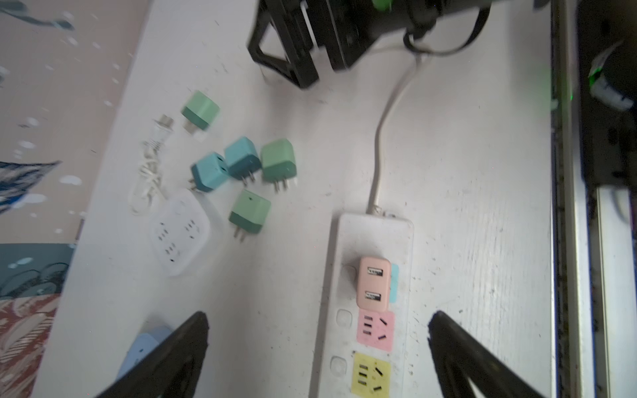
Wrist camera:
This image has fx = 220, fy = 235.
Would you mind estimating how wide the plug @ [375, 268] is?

1.0 in

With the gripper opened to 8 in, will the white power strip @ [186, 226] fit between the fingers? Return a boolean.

True

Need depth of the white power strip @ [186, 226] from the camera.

12.3 in

